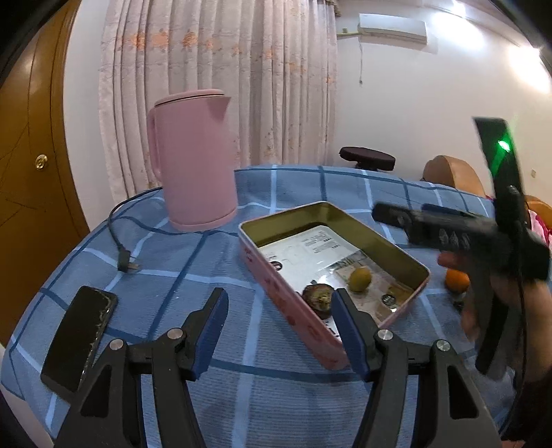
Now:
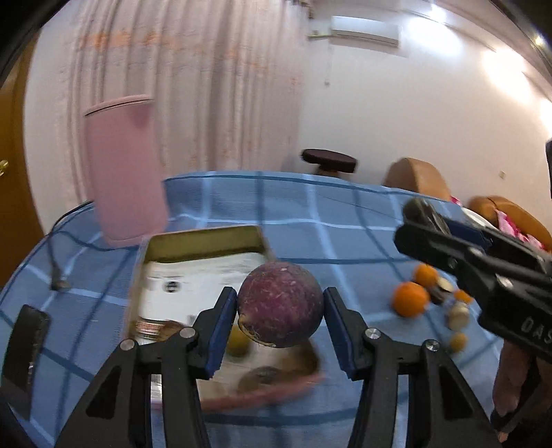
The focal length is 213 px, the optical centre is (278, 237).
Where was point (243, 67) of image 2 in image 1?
[280, 67]
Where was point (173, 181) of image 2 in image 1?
[240, 172]
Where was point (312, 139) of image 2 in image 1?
[348, 137]
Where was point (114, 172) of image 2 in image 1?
[191, 159]
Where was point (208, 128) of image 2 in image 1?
[251, 126]
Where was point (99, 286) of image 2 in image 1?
[176, 266]
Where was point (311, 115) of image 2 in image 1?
[347, 113]
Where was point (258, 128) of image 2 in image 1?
[298, 126]
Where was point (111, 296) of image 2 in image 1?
[193, 274]
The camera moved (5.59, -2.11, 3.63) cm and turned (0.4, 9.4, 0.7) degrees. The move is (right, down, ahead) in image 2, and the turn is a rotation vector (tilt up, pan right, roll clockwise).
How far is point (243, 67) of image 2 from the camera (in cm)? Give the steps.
Match in image 1: (280, 67)
Lens distortion: too large to triangulate
Estimated depth ≈ 114.5 cm
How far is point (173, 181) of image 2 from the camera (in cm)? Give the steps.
Match in image 1: (240, 172)
Lens distortion: too large to triangulate
Estimated depth ≈ 39.1 cm
